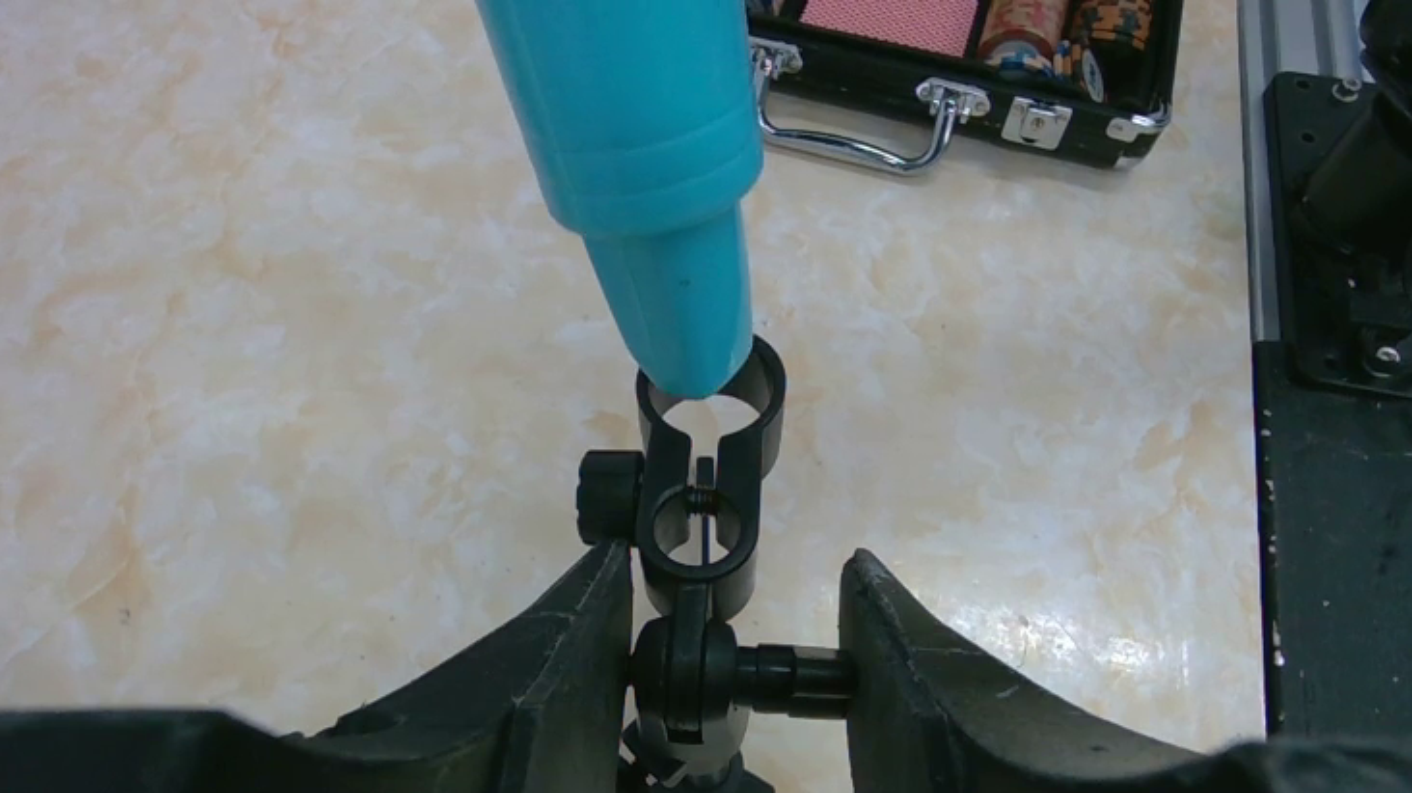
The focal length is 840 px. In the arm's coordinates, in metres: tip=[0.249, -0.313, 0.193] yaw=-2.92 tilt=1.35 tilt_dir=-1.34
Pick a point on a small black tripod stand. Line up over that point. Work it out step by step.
Small black tripod stand: pixel (708, 680)
Where the gripper would land: (731, 571)
Error right in the picture ~ -0.004 m
Error up in the picture ~ -0.022 m
Picture right, in the arm's axes = (cos(yaw), sin(yaw)) = (cos(-2.92), sin(-2.92)) = (-0.976, -0.220)
Picture up, in the arm's axes = (-sin(yaw), cos(yaw)) = (0.220, -0.976)
Move = error right * picture right + error up * picture up = -0.004 * (-0.976, -0.220) + (-0.022) * (0.220, -0.976) = (-0.001, 0.022) m
Target = tip + move = (0.249, -0.313) + (-0.001, 0.022) = (0.248, -0.291) m
Length of the move = sqrt((-0.001)**2 + 0.022**2) = 0.022 m
Lined up to begin with (within 0.02 m)? 0.022 >= 0.02, so no
